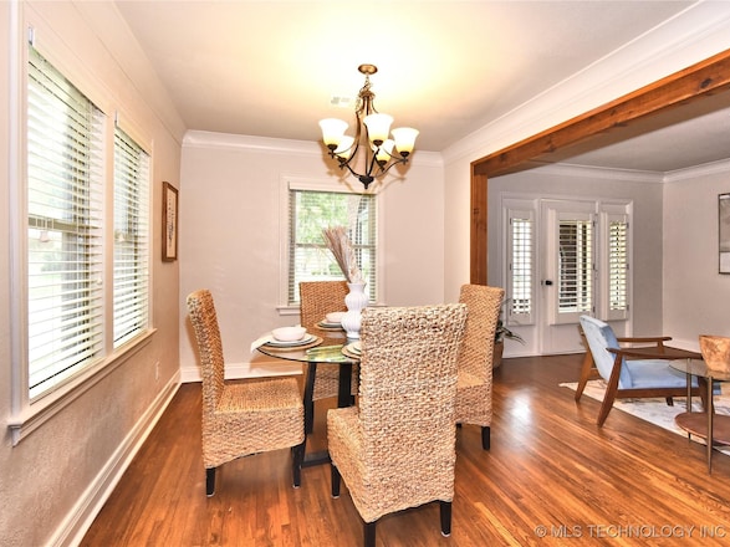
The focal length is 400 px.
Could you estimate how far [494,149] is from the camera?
12.4 feet

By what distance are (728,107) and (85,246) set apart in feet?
15.5

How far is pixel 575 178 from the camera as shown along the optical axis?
5.44m

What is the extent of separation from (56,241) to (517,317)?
16.0ft

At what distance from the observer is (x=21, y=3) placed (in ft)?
4.59

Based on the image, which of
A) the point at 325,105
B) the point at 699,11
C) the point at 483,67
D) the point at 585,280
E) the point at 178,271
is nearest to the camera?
the point at 699,11

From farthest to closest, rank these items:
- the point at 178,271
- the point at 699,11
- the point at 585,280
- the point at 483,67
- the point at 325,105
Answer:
the point at 585,280
the point at 178,271
the point at 325,105
the point at 483,67
the point at 699,11

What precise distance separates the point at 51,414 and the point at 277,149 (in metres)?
3.37

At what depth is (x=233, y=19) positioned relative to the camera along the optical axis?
2173mm

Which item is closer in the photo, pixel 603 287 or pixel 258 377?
pixel 258 377

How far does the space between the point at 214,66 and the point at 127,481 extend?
2618 mm

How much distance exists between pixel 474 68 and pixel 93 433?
311 cm

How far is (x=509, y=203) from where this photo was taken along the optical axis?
17.0 ft

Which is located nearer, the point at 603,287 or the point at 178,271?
the point at 178,271

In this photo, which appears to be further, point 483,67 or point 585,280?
point 585,280

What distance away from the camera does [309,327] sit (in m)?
3.30

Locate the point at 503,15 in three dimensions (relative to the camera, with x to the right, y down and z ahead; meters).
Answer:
(0.73, -1.37, 2.11)

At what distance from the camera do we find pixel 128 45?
2332 millimetres

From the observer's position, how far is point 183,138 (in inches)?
161

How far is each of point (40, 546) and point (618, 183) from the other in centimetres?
674

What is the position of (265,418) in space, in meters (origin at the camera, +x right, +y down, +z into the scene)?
(-0.52, 0.76, 2.12)

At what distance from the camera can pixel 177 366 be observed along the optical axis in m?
4.05

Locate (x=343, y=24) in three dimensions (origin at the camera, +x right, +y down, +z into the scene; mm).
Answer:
(-115, -1370, 2207)
